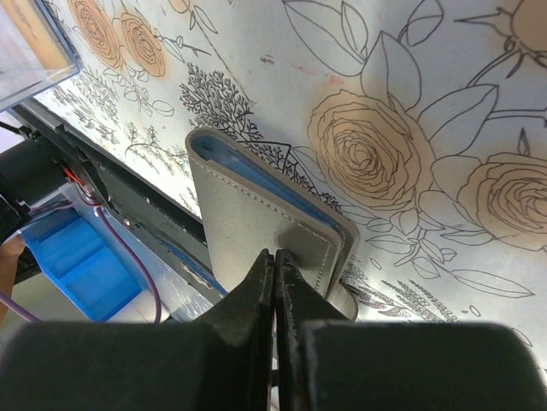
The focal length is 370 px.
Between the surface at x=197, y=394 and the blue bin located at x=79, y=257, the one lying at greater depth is the blue bin located at x=79, y=257.
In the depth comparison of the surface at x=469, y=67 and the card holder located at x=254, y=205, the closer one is the surface at x=469, y=67.
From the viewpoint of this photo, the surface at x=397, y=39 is 0.077 m away.
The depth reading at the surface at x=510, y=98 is 0.068 m.
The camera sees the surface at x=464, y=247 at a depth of 0.098 m.
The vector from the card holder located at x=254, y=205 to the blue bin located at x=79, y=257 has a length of 0.677 m.
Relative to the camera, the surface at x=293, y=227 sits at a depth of 0.132 m.
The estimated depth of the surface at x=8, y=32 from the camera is 0.212 m.
